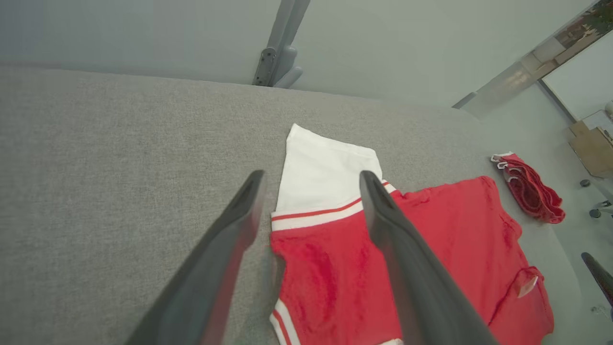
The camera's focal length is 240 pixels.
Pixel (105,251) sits 0.161 m from the camera.
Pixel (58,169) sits 0.175 m from the camera.
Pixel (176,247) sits 0.181 m from the camera.
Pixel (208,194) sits 0.212 m from the camera.
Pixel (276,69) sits 0.655 m from the camera.
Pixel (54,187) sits 0.168 m from the camera.
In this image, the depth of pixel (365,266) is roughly 0.231 m.
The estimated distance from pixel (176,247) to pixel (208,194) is 0.050 m.
